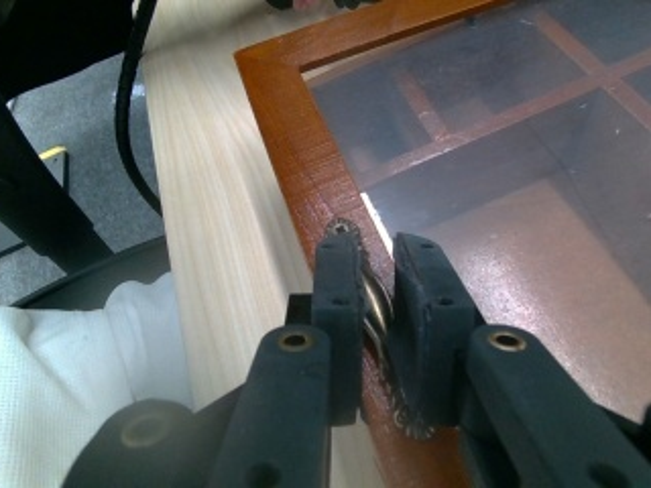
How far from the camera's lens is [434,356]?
8.0 cm

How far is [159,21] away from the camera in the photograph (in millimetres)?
367

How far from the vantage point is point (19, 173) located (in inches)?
14.79

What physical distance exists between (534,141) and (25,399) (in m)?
0.31

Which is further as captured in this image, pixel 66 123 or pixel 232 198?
pixel 66 123

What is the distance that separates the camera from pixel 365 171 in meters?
0.19

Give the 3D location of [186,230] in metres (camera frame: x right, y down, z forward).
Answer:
(-0.079, -0.007, 0.252)

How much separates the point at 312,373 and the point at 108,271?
42.4 centimetres

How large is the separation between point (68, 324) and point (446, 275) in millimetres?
328

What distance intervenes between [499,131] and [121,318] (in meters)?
0.28

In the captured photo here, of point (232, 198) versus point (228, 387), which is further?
point (232, 198)

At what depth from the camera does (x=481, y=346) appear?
70 millimetres

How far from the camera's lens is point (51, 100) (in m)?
1.60

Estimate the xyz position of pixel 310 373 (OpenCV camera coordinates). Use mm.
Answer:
(-2, 19, 64)

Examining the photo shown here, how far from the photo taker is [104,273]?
434mm

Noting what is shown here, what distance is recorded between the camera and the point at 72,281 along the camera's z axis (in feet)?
1.45

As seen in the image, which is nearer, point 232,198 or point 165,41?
point 232,198
